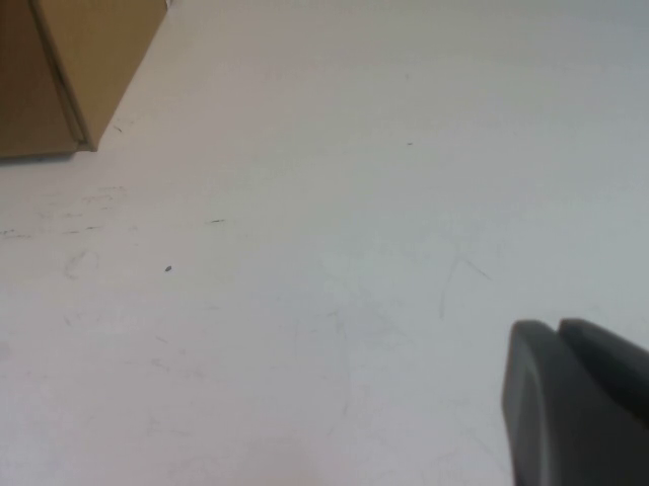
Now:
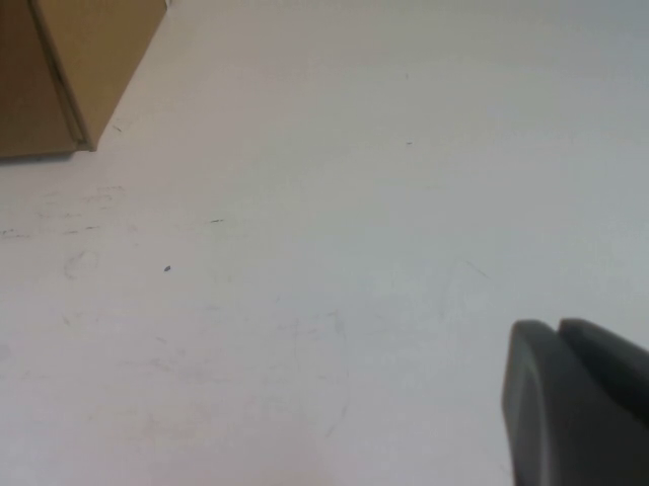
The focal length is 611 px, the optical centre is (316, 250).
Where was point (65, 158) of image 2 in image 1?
[66, 158]
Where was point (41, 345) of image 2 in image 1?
[42, 345]
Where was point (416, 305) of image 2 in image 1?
[415, 304]
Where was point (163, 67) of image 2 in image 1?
[164, 67]
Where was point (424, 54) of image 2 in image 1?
[424, 53]
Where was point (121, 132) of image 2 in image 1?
[121, 132]
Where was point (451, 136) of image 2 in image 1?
[451, 135]
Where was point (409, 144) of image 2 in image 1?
[409, 143]
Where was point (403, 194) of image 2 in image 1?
[403, 194]
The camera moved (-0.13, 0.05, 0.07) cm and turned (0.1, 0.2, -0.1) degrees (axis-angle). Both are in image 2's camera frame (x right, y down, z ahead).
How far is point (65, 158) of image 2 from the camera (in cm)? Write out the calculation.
In image 1: (66, 158)
Lens distortion: small
Without the rotation = (66, 158) rotated by (-0.1, -0.2, 0.1) degrees = (64, 159)
Disparity in x = 64 − 65 = -1 px, too small to triangulate
Depth ≈ 45.0 cm
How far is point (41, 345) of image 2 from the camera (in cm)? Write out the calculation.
In image 1: (42, 345)
Lens distortion: small
Without the rotation = (42, 345) rotated by (-0.1, -0.2, 0.1) degrees = (39, 346)
Disparity in x = 39 − 41 = -2 px, too small to triangulate
Depth ≈ 30.7 cm
